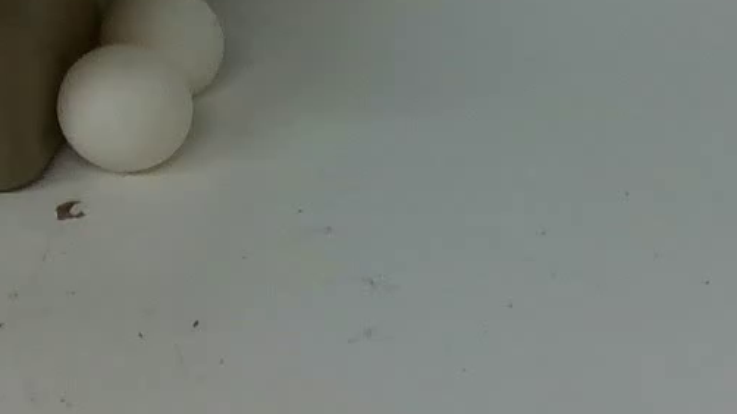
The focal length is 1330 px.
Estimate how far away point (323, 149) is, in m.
0.45
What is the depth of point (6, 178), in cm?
41.8
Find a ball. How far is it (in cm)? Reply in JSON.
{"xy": [128, 107], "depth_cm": 41.1}
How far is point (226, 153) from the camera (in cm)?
44.2
